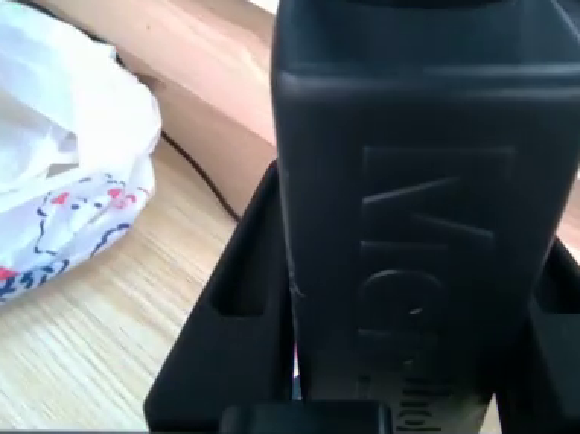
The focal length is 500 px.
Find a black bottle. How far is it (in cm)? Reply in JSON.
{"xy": [422, 93], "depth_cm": 5.1}
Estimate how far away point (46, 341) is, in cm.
27.1
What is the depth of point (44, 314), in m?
0.285
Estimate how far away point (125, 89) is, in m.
0.395
